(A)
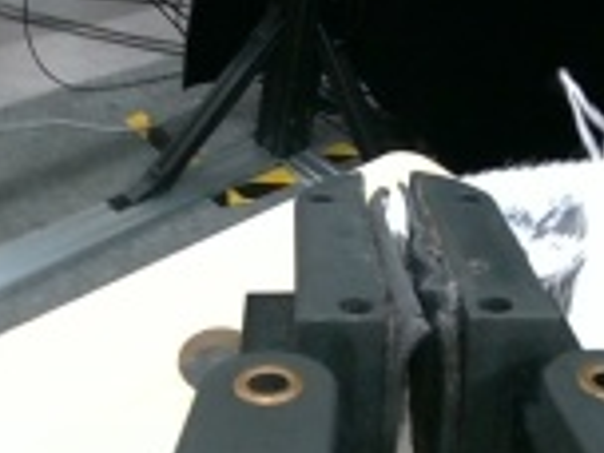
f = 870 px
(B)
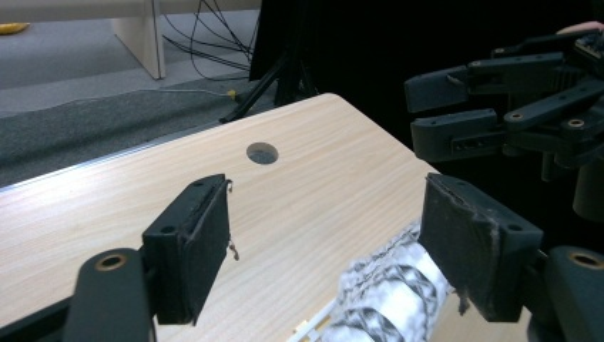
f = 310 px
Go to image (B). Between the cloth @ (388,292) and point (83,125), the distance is 151 cm.
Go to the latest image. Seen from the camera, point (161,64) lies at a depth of 158 cm.
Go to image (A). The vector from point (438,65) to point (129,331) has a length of 102 cm.
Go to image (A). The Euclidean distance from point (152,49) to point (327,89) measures 55 cm.
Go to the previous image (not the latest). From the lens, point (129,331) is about 49 cm away.
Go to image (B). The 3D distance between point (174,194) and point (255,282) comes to 15 cm.
